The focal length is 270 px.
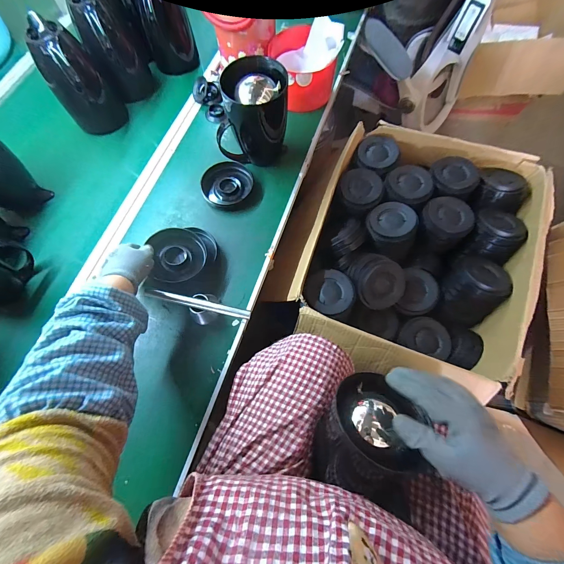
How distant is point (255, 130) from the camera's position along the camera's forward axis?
57.5 centimetres

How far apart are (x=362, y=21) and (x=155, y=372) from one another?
1.172 m

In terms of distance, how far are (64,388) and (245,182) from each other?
520 mm

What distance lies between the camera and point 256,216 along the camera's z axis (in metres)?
0.632

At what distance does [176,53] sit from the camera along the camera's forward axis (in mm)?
761

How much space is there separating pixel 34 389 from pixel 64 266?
1.357 ft

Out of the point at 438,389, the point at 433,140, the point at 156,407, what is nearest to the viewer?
the point at 438,389

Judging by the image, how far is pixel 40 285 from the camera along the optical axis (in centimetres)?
57.4

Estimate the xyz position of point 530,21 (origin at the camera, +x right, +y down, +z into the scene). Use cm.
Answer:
(131.8, -138.3, 144.0)

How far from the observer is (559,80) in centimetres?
123.2

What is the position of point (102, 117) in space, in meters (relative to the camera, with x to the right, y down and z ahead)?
(-0.470, -0.432, 0.713)

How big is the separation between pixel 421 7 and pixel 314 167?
1.911 feet

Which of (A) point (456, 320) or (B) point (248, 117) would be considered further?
(A) point (456, 320)

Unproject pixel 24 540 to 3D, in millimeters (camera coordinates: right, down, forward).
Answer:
(-164, 165, 173)

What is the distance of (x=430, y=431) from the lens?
288 mm

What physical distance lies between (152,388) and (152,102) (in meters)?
0.753

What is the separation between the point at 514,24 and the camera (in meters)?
1.508

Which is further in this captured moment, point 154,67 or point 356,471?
point 154,67

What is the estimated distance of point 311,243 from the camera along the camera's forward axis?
25.41 inches

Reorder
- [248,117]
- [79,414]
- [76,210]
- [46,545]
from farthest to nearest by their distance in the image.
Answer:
[76,210]
[248,117]
[79,414]
[46,545]

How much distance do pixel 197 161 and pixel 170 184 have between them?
0.092 meters

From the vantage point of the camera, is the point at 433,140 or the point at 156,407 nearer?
the point at 156,407

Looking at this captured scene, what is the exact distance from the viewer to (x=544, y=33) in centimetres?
142.8
